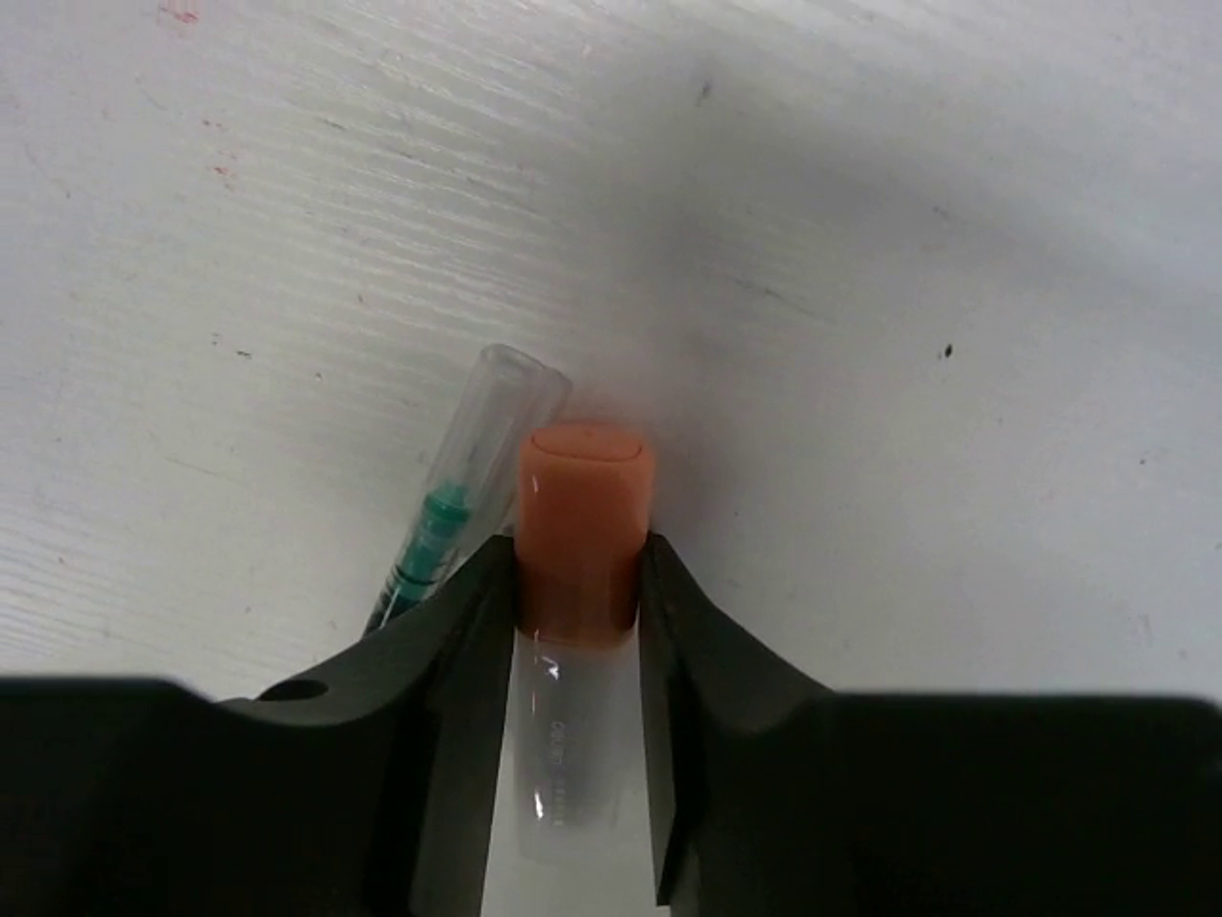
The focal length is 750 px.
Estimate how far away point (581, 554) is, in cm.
13.0
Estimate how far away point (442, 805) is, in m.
0.079
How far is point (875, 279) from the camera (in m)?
0.121
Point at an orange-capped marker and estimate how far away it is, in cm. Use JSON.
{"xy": [583, 472], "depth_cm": 12.2}
